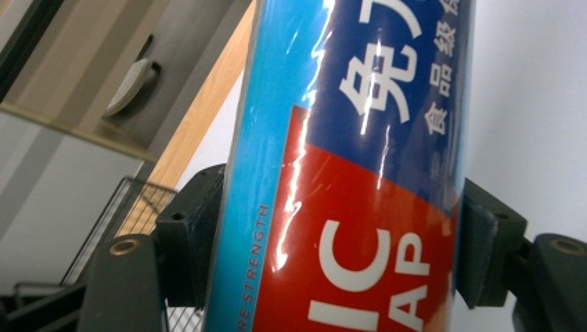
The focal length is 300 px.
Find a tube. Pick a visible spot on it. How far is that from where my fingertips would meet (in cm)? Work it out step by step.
Where the fingertips would meet: pixel (319, 186), depth: about 11.4 cm
Tube: pixel (346, 139), depth: about 5.9 cm
Ahead = object depth - fingertip depth = 5.9 - 11.4 = -5.5 cm
Right of the fingertips: about 0.1 cm
Down from the fingertips: about -1.3 cm
Straight-line distance = sqrt(ahead^2 + right^2 + down^2) = sqrt((-5.5)^2 + 0.1^2 + (-1.3)^2) = 5.7 cm
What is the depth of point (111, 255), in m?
0.063
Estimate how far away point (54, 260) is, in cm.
121.3
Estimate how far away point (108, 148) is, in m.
1.184
